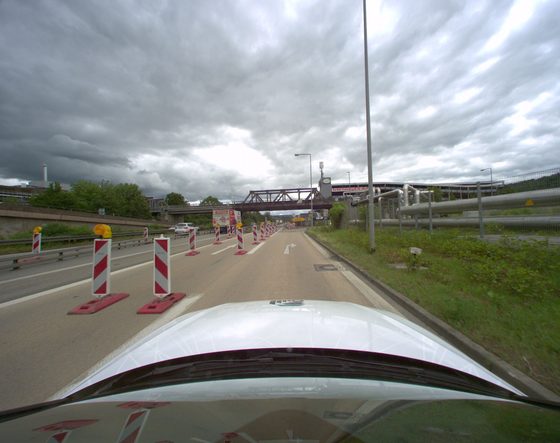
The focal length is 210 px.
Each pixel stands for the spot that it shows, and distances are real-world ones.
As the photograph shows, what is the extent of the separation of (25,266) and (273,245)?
11060 mm

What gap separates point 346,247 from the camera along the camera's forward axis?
33.7 ft

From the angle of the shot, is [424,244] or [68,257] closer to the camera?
[424,244]

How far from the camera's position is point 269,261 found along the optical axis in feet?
27.0

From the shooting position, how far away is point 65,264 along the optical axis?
28.3 ft

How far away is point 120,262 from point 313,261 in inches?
314

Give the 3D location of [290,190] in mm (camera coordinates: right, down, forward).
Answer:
(2159, -9253, 65901)

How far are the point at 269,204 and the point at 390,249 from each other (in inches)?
2207

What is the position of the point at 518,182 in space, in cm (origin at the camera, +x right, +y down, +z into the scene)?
(807, -128, 722)

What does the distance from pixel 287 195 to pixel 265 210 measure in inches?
417

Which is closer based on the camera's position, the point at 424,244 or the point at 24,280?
the point at 24,280

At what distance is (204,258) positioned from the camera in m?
9.09

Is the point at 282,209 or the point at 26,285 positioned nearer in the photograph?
the point at 26,285

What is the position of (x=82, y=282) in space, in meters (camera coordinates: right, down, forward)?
(-5.42, 1.66, 5.63)

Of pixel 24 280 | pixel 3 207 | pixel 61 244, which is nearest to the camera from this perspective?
pixel 24 280

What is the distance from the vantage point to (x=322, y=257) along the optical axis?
8.89m

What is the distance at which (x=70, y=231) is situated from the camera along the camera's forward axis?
52.3ft

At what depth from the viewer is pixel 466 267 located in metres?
5.59

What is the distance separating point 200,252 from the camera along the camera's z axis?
1099 centimetres

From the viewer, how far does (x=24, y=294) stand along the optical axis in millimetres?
4802

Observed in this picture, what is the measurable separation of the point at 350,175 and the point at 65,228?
4448 centimetres

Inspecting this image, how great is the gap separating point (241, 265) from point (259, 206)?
57584mm

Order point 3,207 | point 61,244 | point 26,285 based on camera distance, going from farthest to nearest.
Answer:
1. point 3,207
2. point 61,244
3. point 26,285
